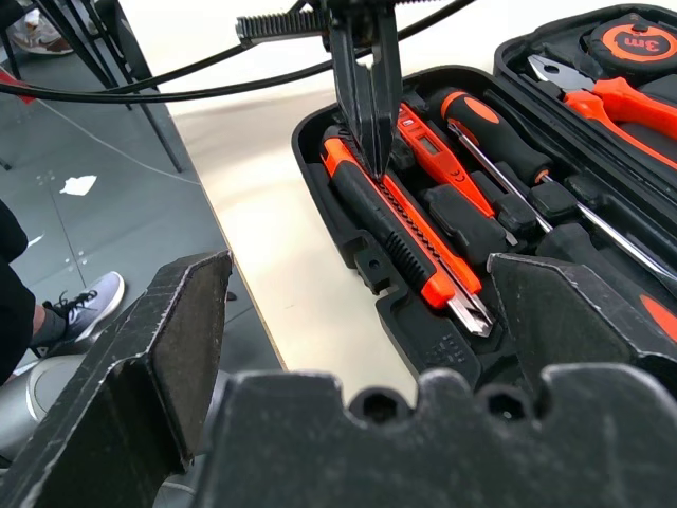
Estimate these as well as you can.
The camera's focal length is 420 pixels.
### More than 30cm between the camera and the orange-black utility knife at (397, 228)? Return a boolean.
False

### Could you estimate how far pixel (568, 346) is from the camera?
The depth is 7.3cm.

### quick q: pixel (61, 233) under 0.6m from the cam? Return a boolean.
False

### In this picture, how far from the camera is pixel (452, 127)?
Looks like 25.3cm.

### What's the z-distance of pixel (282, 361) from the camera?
Around 19.8cm.

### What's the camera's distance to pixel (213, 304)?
It's 8.7cm away.

